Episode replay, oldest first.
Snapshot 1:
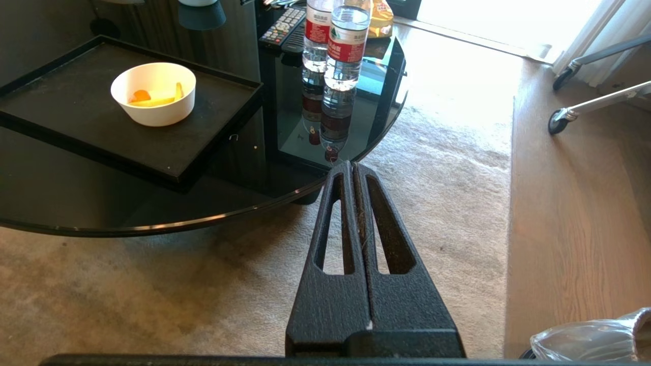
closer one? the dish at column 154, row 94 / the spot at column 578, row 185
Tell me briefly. That's the dish at column 154, row 94.
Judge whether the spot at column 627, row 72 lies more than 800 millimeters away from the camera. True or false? True
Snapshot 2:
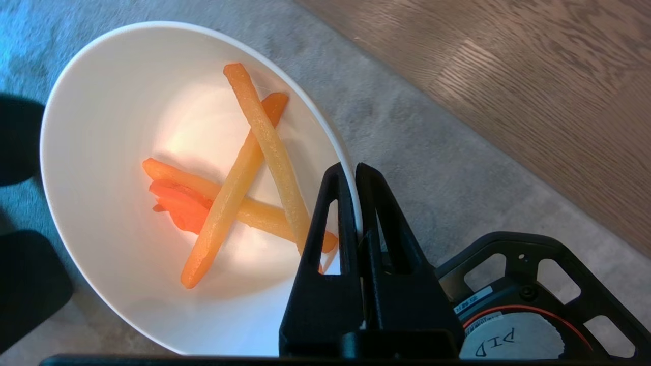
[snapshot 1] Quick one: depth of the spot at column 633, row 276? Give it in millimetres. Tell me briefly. 944 millimeters or so.
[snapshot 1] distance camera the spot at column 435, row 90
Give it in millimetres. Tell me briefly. 1413 millimeters, roughly.
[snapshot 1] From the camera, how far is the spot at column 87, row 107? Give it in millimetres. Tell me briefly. Estimated at 520 millimeters.
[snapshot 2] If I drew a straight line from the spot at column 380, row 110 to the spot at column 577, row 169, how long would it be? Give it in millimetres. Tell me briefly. 453 millimeters
